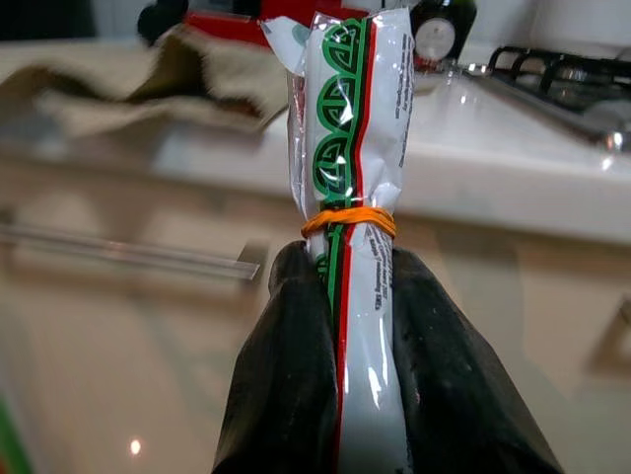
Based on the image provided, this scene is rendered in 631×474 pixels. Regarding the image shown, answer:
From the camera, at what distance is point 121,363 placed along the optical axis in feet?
1.119

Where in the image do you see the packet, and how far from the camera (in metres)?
(355, 177), 0.085 metres

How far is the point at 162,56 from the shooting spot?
18.8 centimetres

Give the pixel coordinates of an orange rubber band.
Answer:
(350, 219)

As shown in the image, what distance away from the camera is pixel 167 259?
0.268 meters

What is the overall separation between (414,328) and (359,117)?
48 mm

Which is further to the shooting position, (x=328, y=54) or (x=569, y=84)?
(x=569, y=84)

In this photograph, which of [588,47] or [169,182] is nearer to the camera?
[169,182]

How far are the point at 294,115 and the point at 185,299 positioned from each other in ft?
0.727

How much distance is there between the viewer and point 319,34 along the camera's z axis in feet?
0.302

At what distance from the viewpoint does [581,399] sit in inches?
11.35

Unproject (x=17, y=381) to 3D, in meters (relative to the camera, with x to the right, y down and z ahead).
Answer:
(-0.280, 0.141, 0.375)

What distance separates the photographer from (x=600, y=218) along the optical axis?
207mm

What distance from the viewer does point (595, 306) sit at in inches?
9.70

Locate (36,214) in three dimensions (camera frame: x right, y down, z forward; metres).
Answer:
(-0.184, -0.012, 0.264)

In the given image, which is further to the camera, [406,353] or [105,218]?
[105,218]

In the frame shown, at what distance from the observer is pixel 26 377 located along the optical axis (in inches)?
14.58

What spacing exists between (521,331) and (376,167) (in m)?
0.232

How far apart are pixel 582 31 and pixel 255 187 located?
50.2 cm
